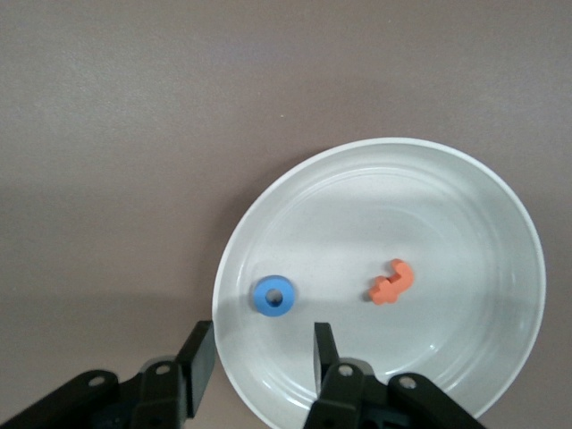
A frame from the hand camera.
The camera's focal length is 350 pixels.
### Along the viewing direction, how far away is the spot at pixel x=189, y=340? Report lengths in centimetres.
13.7

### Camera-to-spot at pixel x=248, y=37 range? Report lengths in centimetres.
19.6

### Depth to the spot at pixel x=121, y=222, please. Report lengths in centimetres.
20.9

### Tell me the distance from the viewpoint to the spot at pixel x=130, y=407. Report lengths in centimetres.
10.5

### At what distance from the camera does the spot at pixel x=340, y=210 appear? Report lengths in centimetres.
21.1

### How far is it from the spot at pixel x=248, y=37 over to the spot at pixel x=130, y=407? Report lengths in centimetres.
18.6

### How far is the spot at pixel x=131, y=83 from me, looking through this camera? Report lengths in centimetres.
19.7

